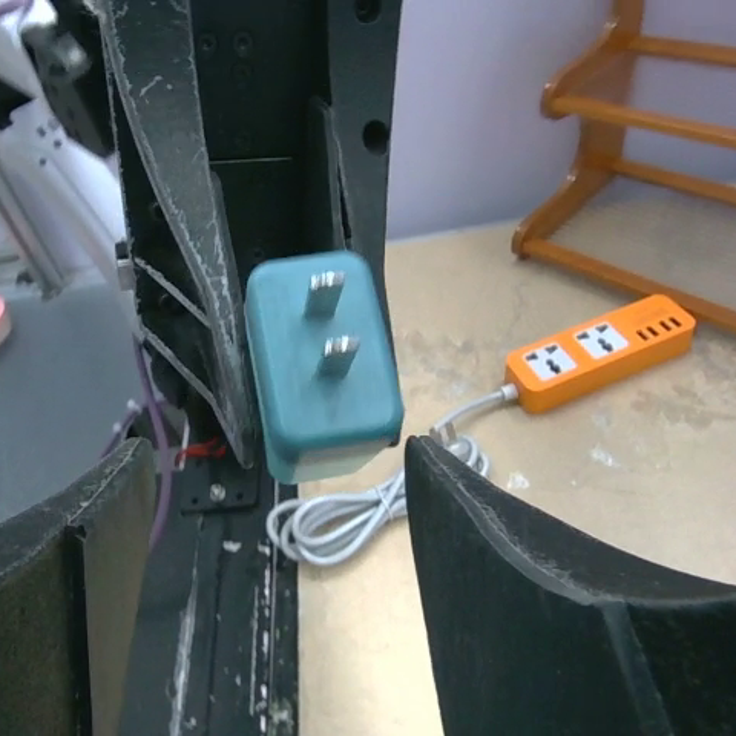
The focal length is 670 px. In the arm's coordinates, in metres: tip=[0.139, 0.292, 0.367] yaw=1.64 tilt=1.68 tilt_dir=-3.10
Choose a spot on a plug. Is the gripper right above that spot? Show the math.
Plug: at (316, 325)
Where the gripper would land: (279, 446)
Gap right in the image ≈ 0.015 m
Gap up in the image ≈ 0.007 m
Image right, in the arm's axes = (cos(yaw), sin(yaw)) = (cos(1.64), sin(1.64)) = (-0.069, 0.998)
Image up, in the arm's axes = (-sin(yaw), cos(yaw)) = (-0.998, -0.069)
Move = gap right × image right + gap up × image up = 0.015 × (-0.069, 0.998) + 0.007 × (-0.998, -0.069) = (-0.008, 0.014) m
Target = tip + move = (0.139, 0.292) + (-0.008, 0.014) = (0.131, 0.306) m
Distance to move = √((-0.008)² + 0.014²) = 0.016 m
Lined up (within 0.02 m)? 0.016 < 0.02, so yes
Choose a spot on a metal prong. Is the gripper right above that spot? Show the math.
Metal prong: at (325, 282)
Where the gripper would land: (279, 446)
Gap right in the image ≈ 0.018 m
Gap up in the image ≈ 0.011 m
Image right, in the arm's axes = (cos(yaw), sin(yaw)) = (cos(1.64), sin(1.64)) = (-0.069, 0.998)
Image up, in the arm's axes = (-sin(yaw), cos(yaw)) = (-0.998, -0.069)
Move = gap right × image right + gap up × image up = 0.018 × (-0.069, 0.998) + 0.011 × (-0.998, -0.069) = (-0.012, 0.017) m
Target = tip + move = (0.139, 0.292) + (-0.012, 0.017) = (0.127, 0.309) m
Distance to move = √((-0.012)² + 0.017²) = 0.021 m
Lined up (within 0.02 m)? 0.021 ≥ 0.02, so no
